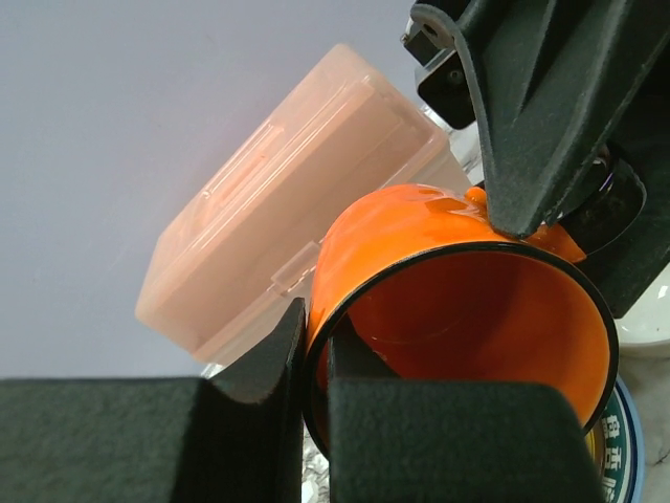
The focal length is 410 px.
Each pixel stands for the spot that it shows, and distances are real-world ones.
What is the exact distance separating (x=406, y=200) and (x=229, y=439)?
4.47 inches

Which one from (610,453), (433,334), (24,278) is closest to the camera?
(433,334)

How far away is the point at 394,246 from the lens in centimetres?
11.1

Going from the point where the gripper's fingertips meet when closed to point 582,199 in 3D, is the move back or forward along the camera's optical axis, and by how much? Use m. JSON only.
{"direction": "back", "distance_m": 0.046}

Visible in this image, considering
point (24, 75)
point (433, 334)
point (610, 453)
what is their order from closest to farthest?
point (433, 334), point (610, 453), point (24, 75)

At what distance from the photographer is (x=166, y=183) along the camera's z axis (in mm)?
637

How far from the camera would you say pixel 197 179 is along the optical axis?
0.650 metres

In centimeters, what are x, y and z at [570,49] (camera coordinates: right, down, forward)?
(6.1, -5.5, 10.7)

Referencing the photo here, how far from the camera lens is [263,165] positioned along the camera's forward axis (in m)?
0.471

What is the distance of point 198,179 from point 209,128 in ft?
0.269

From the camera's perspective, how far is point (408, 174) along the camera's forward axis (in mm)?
429

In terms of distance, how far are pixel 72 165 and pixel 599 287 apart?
665 mm

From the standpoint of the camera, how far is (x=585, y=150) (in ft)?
0.307

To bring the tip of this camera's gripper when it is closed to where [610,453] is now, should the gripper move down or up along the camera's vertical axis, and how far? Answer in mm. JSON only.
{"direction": "down", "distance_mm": 97}

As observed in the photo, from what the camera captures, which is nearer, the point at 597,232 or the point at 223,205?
the point at 597,232

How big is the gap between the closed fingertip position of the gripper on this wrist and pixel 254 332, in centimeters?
39.8

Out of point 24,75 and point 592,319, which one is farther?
point 24,75

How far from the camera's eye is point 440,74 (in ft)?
0.717

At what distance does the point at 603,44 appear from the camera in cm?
9.4

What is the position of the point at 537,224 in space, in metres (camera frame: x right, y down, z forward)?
(0.047, -0.008, 0.097)

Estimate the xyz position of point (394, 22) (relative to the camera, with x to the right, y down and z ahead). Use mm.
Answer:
(92, -383, 666)

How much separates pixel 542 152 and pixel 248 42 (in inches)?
23.91

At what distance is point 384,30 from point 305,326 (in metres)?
0.677

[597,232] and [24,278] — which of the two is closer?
[597,232]

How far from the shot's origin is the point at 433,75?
0.719 feet

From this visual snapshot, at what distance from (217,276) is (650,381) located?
41.5 centimetres

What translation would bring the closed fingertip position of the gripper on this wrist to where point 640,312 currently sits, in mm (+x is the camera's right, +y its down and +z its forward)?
(239, 25, 163)
